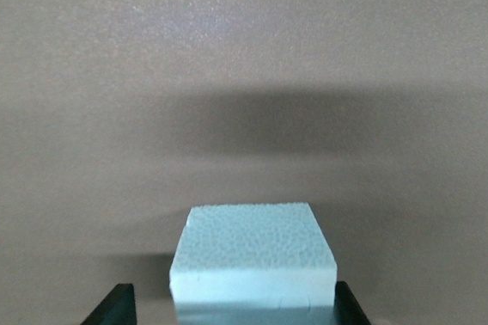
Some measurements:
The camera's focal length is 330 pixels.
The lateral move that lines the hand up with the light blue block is 0.01 m to the right.
